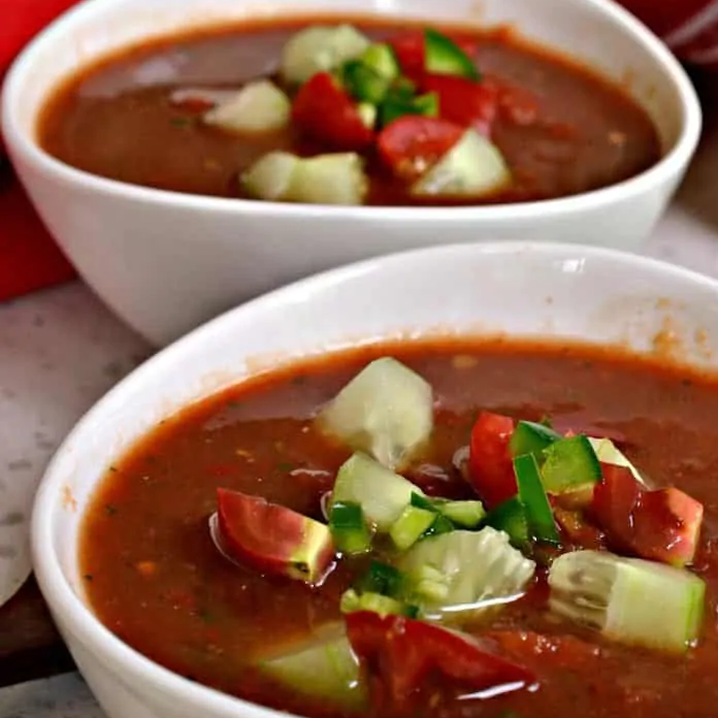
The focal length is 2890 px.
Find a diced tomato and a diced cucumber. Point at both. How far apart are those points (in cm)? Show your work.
Diced tomato: pixel (429, 656), depth ≈ 39.7 cm
Diced cucumber: pixel (629, 598), depth ≈ 40.9 cm
Difference in the image plane ≈ 2.9 cm
Depth difference = 40.9 − 39.7 = 1.2 cm
Straight-line distance = √(difference in the image plane² + depth difference²) = √(2.9² + 1.2²) = 3.1 cm
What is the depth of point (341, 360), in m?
0.48
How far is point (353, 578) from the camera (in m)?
0.42
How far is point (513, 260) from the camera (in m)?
0.49
